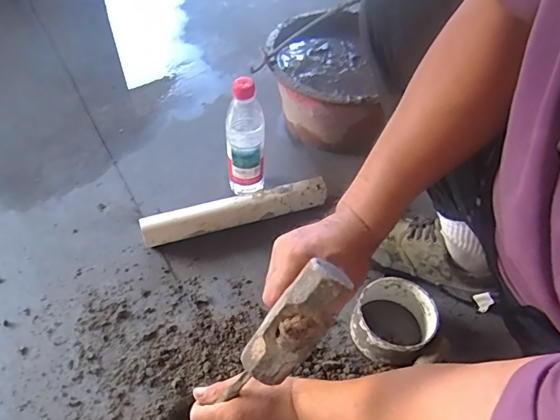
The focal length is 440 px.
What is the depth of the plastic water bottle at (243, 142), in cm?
74.1
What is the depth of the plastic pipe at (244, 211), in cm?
77.1
